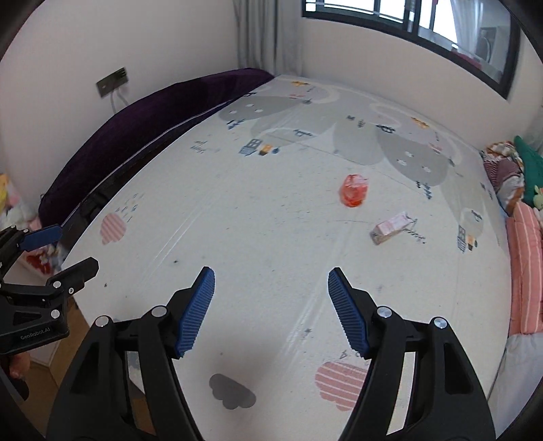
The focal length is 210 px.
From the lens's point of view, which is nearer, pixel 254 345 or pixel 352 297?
pixel 352 297

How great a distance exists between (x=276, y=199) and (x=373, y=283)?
1.105 ft

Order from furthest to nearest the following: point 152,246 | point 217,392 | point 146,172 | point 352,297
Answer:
point 146,172 > point 152,246 > point 217,392 > point 352,297

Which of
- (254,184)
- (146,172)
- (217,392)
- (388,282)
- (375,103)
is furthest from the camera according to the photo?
(375,103)

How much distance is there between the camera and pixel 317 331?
0.38m

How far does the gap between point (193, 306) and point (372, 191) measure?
612 millimetres

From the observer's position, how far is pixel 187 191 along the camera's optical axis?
60.7cm

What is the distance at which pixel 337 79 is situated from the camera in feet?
3.79

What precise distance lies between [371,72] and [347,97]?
31.1cm

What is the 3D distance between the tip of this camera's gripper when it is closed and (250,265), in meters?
0.35

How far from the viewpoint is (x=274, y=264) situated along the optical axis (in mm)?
471

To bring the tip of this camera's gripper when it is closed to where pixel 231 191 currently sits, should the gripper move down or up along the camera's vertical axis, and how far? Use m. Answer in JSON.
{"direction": "up", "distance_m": 0.113}

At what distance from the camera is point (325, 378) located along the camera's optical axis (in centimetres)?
32.1

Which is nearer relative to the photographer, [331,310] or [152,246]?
[331,310]

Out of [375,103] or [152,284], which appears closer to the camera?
[152,284]

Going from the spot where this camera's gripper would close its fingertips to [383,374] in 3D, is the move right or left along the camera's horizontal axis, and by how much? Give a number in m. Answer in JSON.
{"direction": "right", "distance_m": 0.034}

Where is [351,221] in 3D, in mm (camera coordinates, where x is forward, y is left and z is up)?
(527, -212, -9)

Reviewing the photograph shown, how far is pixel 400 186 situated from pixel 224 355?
69.3cm

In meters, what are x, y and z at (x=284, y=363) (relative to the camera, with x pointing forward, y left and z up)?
(0.344, -0.026, -0.292)

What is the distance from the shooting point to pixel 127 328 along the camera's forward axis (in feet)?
0.21

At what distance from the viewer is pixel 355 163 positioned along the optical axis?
65.2cm

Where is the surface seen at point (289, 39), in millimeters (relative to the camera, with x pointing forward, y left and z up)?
(1014, -124, 1181)

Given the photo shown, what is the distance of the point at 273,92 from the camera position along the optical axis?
1045 millimetres

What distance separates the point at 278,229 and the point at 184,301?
445mm

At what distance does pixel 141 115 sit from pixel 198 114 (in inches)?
11.45

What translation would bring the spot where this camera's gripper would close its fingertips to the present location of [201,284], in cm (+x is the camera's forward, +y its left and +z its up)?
(-3.2, 3.6, 0.3)

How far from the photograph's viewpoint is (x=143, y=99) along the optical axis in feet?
2.48
